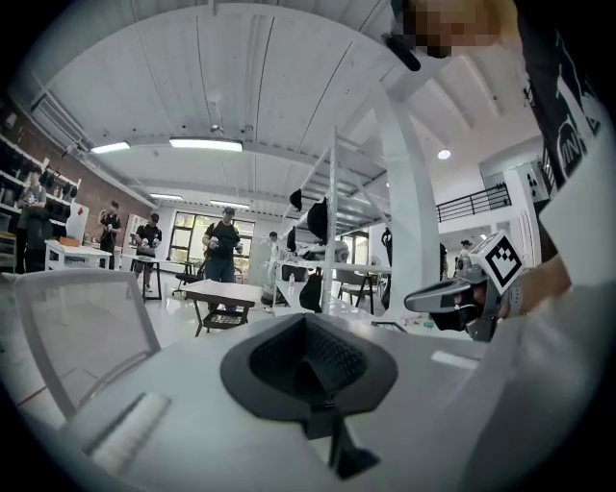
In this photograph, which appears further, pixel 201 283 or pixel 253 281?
pixel 253 281

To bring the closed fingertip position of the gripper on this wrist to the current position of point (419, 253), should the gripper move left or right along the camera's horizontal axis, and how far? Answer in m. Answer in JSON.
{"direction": "right", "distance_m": 0.624}

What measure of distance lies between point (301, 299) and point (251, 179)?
3.397 meters

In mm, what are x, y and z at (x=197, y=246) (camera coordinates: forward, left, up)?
(4722, 3941, -176)

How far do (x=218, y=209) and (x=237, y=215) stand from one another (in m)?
0.776

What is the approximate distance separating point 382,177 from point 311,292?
1.217m

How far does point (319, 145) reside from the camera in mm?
2148

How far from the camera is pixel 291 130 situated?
1.877 metres

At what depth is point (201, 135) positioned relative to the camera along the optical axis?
1.829 metres

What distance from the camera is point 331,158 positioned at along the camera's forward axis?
2.873 feet

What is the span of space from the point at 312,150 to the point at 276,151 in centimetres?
61.7

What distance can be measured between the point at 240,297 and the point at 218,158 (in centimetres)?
281.0

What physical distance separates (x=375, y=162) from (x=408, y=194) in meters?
0.436

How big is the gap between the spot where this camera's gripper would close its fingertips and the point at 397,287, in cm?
89.6

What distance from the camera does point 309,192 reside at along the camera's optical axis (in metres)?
1.703

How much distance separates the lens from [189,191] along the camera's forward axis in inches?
138.38

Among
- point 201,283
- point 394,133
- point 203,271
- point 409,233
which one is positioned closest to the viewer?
point 409,233

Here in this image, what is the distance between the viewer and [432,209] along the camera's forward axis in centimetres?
74.6

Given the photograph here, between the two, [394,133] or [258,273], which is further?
[258,273]

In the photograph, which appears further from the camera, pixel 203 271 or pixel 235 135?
pixel 203 271

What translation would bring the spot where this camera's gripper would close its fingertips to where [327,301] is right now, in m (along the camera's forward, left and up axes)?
(0.618, -0.121, -0.262)

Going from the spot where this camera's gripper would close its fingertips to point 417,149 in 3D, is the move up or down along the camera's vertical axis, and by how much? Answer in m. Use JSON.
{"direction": "up", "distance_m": 0.757}

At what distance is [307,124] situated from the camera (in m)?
1.751

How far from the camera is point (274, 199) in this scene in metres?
4.167

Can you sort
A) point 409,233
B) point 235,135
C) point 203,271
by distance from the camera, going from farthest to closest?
1. point 203,271
2. point 235,135
3. point 409,233

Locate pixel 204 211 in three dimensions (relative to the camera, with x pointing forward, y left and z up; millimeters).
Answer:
(4738, 3678, 1118)

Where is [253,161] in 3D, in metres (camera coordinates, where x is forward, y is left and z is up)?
(2.664, 1.017, 1.642)
